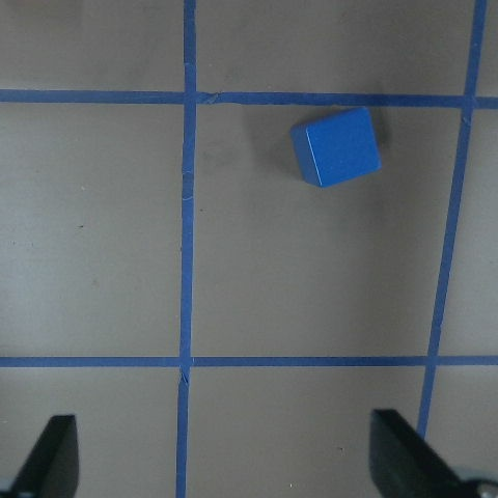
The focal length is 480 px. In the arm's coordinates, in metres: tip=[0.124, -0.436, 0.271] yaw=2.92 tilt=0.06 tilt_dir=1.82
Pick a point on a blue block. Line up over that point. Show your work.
Blue block: at (335, 145)
Spot straight below the gripper: (190, 262)
Offset right in the picture ≈ 0.110 m
Offset up in the picture ≈ 0.099 m
Picture right, in the arm's axes = (cos(yaw), sin(yaw)) = (cos(2.92), sin(2.92)) = (-0.976, 0.220)
Picture up, in the arm's axes = (-sin(yaw), cos(yaw)) = (-0.220, -0.976)
Move = offset right · picture right + offset up · picture up = 0.110 · (-0.976, 0.220) + 0.099 · (-0.220, -0.976) = (-0.129, -0.072) m
New position = tip + move = (0.124, -0.436) + (-0.129, -0.072) = (-0.005, -0.508) m
Length of the move = √((-0.129)² + (-0.072)²) = 0.148 m
Already lined up (within 0.02 m)? 0.148 ≥ 0.02, so no
